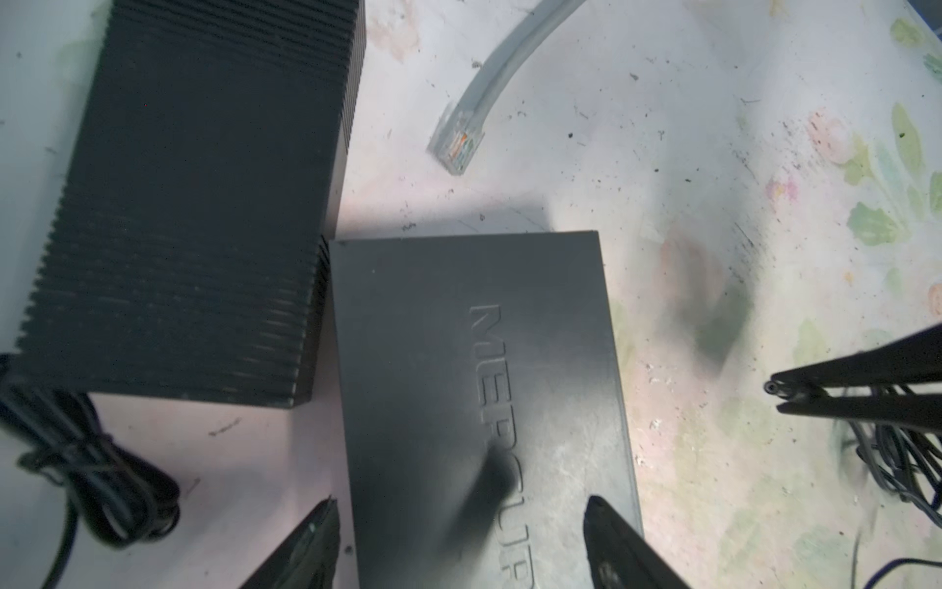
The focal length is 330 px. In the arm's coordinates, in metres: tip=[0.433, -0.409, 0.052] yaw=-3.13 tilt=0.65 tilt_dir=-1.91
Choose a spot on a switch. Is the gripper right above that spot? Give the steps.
Switch: at (479, 408)
Going straight down, the gripper lands at: (449, 502)
Gap right in the image ≈ 0.010 m
Gap up in the image ≈ 0.026 m
Image right, in the arm's axes = (cos(yaw), sin(yaw)) = (cos(-3.13), sin(-3.13)) = (-1.000, -0.012)
Image up, in the arm's axes = (-sin(yaw), cos(yaw)) = (0.012, -1.000)
Move = gap right × image right + gap up × image up = 0.010 × (-1.000, -0.012) + 0.026 × (0.012, -1.000) = (-0.010, -0.026) m
Target = tip + move = (0.433, -0.409) + (-0.010, -0.026) = (0.423, -0.435) m
Distance to move = √((-0.010)² + (-0.026)²) = 0.028 m
Lined up (within 0.02 m)? 0.028 ≥ 0.02, so no
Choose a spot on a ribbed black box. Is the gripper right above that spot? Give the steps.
Ribbed black box: at (194, 204)
Going straight down, the gripper lands at: (449, 502)
Gap right in the image ≈ -0.076 m
Gap up in the image ≈ 0.083 m
Image right, in the arm's axes = (cos(yaw), sin(yaw)) = (cos(-3.13), sin(-3.13)) = (-1.000, -0.012)
Image up, in the arm's axes = (-sin(yaw), cos(yaw)) = (0.012, -1.000)
Move = gap right × image right + gap up × image up = -0.076 × (-1.000, -0.012) + 0.083 × (0.012, -1.000) = (0.077, -0.082) m
Target = tip + move = (0.433, -0.409) + (0.077, -0.082) = (0.510, -0.491) m
Distance to move = √(0.077² + (-0.082)²) = 0.112 m
Lined up (within 0.02 m)? 0.112 ≥ 0.02, so no
